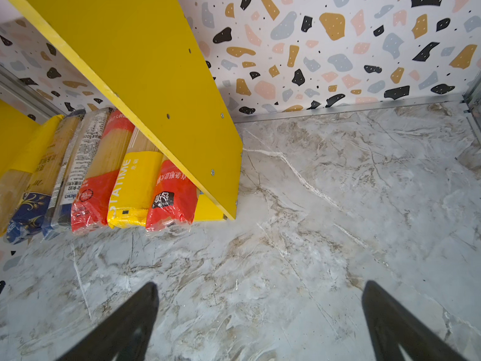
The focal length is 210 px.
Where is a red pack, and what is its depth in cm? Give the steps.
Location: (175, 190)
Edges: (154, 194), (196, 205)
Apparent size = sqrt((196 - 154)**2 + (205 - 194)**2) = 43 px
True size ~ 6.4 cm
Depth = focal length * true size / apparent size = 210 * 6.4 / 43 = 31.3 cm
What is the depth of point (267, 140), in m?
0.558
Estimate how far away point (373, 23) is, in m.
0.413
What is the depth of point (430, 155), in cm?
43.9
